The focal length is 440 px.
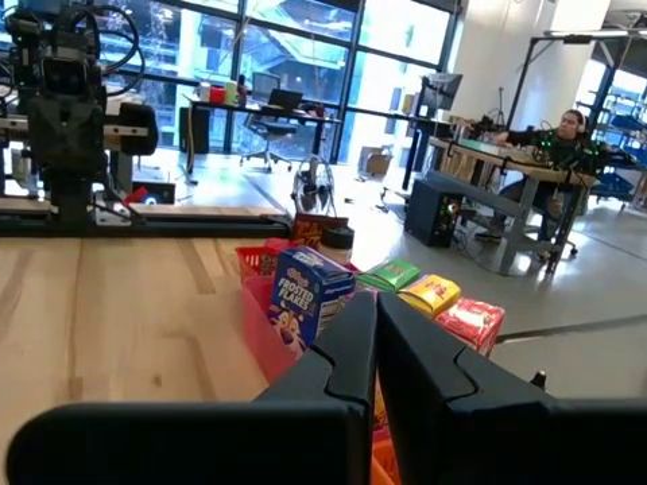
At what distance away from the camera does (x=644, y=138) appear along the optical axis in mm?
4947

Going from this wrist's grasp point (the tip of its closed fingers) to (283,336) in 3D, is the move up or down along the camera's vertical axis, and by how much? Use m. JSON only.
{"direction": "down", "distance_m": 0.074}

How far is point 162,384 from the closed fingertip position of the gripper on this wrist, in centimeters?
36.5

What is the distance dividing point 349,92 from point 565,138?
253.7 cm

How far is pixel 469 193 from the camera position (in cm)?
353.2

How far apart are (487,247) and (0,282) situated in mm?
3651

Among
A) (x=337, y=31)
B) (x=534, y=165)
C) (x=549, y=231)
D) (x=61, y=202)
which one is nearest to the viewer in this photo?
(x=61, y=202)

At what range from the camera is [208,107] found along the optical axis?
12.937 ft

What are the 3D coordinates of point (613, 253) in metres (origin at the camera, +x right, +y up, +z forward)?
(2.947, -0.116, 4.294)

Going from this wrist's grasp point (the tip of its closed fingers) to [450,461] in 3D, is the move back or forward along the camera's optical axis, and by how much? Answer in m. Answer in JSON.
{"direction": "back", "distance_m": 0.052}

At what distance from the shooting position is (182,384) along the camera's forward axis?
41.8 cm

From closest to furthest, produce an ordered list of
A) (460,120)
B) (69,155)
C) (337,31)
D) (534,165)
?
(69,155) < (534,165) < (460,120) < (337,31)

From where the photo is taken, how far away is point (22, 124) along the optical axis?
1.652 feet

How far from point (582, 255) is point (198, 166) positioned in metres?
3.87

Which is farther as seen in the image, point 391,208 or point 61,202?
point 391,208

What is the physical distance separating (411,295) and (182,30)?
4.68m

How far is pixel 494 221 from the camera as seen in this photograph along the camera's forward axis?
3696 millimetres

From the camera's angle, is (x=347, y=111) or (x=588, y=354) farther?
(x=347, y=111)

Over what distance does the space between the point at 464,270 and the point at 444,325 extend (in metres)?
3.06

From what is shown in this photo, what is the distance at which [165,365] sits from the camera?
43.9 centimetres

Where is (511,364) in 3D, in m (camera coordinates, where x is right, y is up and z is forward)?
(0.932, -0.603, 2.129)

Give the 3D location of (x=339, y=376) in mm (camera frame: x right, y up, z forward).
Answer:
(2, -20, 65)

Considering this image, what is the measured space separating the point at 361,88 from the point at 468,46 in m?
1.28

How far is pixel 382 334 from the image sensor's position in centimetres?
8.8

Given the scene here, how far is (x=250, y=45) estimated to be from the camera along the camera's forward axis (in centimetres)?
455.4

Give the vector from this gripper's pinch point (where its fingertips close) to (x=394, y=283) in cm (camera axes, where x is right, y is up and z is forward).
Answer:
(5.1, -2.0, 29.9)
